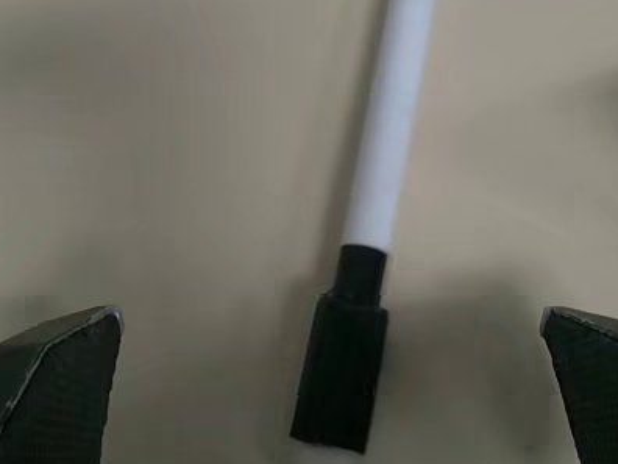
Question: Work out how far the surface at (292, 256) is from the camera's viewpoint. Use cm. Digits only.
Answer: 12.0

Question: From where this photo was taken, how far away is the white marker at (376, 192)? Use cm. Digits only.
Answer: 11.6

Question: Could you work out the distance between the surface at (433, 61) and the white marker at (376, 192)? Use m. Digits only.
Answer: 0.035

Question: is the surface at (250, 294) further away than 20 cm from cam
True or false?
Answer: False

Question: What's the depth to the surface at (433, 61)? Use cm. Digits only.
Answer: 13.2

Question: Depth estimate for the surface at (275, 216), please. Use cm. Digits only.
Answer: 12.4

